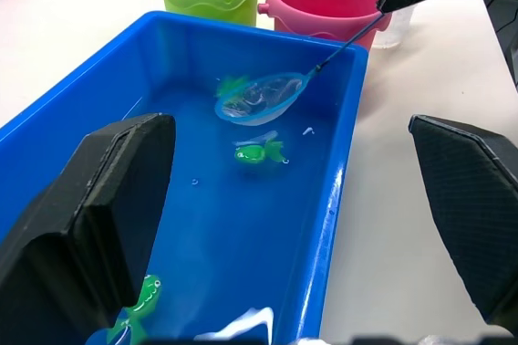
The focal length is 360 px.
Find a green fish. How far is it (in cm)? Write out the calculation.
Pixel: (252, 153)
Edges: (234, 154), (280, 151)
Size in the image = sqrt((280 - 234)^2 + (154 - 151)^2) = 46 px
Real size: about 3.3 cm
Depth = focal length * real size / size in the image = 360 * 3.3 / 46 = 25.8 cm
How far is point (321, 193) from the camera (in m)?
0.144
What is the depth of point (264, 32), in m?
0.281
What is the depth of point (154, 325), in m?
0.169
